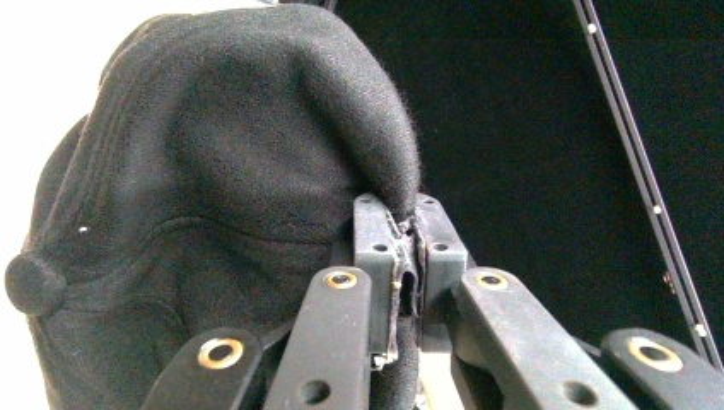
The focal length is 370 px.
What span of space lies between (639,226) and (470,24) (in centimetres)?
73.0

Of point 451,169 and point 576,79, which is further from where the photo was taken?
point 451,169

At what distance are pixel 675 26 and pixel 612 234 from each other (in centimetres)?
51.0

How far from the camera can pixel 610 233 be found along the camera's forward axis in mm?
994

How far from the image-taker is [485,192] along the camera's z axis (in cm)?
117.2

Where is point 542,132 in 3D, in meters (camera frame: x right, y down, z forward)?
(0.508, -0.206, 1.043)

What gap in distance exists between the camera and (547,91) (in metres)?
1.013

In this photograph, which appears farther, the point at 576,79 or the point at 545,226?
the point at 545,226

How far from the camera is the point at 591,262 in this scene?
40.87 inches

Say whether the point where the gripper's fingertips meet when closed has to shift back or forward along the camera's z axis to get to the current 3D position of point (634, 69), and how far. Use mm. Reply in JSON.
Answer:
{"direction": "forward", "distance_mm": 763}

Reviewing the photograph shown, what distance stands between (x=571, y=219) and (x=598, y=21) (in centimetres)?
51.1

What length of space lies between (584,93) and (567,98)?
0.133ft

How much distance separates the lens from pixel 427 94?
121.9 cm

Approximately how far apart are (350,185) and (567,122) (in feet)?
3.484

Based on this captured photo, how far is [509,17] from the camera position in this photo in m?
1.036

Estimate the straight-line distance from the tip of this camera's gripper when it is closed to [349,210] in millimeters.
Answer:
17

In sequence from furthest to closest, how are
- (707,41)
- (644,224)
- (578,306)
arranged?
(578,306) → (644,224) → (707,41)

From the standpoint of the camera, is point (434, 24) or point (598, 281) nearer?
point (598, 281)

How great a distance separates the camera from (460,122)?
3.859 ft

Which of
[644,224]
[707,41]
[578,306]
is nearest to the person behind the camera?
[707,41]

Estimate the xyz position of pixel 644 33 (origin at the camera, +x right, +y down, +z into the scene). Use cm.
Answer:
(65.6, -40.0, 85.5)

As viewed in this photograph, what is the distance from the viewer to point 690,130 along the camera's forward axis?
84.4 cm

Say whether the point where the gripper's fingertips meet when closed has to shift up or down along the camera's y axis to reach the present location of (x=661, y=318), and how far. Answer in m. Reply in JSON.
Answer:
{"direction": "down", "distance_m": 0.291}

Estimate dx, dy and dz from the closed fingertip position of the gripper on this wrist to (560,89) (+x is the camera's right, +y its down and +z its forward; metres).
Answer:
(0.526, -0.319, 0.880)

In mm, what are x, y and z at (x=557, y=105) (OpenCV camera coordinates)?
(532, -273, 1005)

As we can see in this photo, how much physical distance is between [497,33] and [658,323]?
906 millimetres

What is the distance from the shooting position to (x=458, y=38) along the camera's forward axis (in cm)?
113.1
